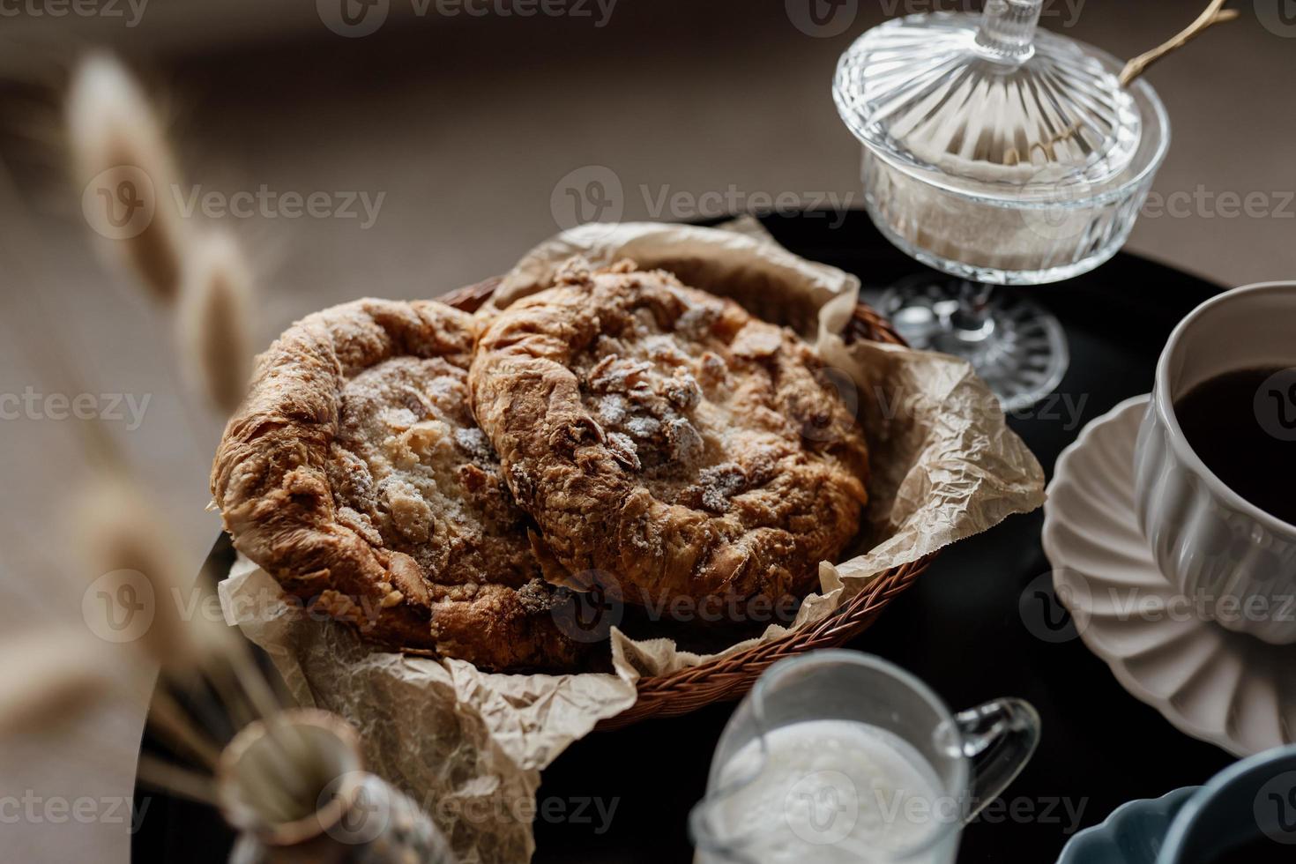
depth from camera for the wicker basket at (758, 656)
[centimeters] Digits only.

49.9

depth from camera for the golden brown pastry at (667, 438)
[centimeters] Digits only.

53.9

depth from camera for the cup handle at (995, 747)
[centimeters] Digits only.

43.8

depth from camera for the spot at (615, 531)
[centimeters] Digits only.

51.0

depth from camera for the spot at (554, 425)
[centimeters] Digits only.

51.8

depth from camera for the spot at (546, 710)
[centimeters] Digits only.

48.8

